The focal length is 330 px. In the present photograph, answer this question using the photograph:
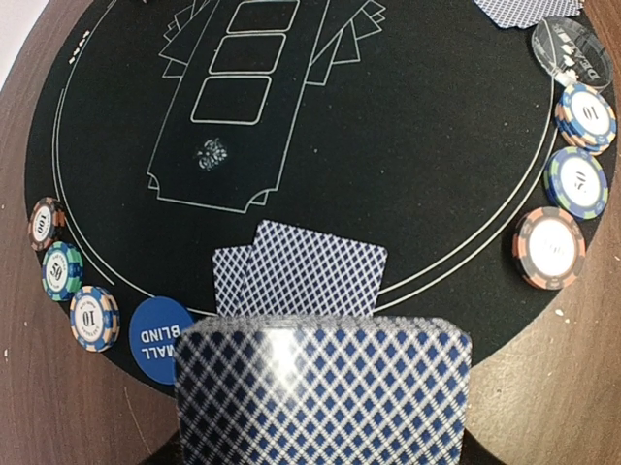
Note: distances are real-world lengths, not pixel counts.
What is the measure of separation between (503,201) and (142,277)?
0.649ft

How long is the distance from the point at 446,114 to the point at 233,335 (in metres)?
0.152

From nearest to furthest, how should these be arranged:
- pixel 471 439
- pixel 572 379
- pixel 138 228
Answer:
pixel 471 439 < pixel 572 379 < pixel 138 228

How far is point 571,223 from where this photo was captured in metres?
0.126

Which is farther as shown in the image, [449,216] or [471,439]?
[449,216]

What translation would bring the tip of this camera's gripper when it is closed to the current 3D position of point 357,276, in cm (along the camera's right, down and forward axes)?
(1.6, -3.7, 5.4)

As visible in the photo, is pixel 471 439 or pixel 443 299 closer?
pixel 471 439

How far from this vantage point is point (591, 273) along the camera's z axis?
0.132 metres

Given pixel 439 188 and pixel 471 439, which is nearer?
pixel 471 439

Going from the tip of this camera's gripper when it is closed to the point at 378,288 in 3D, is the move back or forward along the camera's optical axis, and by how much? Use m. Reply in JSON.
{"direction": "forward", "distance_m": 0.051}

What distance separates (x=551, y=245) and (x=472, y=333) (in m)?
0.057

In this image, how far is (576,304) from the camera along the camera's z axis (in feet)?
0.431

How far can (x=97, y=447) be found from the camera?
16.3 cm

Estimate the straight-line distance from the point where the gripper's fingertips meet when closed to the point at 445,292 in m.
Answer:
0.081

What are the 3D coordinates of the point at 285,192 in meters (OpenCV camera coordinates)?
(-0.017, -0.025, 0.161)

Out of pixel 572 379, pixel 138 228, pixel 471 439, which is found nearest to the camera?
pixel 471 439

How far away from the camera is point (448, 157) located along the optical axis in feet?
0.493

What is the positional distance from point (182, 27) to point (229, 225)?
0.543 ft

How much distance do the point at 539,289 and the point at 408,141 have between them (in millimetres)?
99

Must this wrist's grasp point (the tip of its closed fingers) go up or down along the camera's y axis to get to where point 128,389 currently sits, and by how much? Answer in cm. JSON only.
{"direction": "down", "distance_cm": 3.8}

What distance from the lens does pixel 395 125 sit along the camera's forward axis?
0.157m

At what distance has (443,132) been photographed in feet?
0.500

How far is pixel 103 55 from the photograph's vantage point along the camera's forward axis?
20.8 cm

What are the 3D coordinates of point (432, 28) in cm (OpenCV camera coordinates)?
(6.9, -13.1, 16.2)

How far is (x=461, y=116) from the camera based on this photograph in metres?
0.152

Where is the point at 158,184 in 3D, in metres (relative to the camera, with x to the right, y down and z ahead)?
(-0.094, -0.034, 0.175)

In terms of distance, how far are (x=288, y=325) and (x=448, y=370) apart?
3.4cm
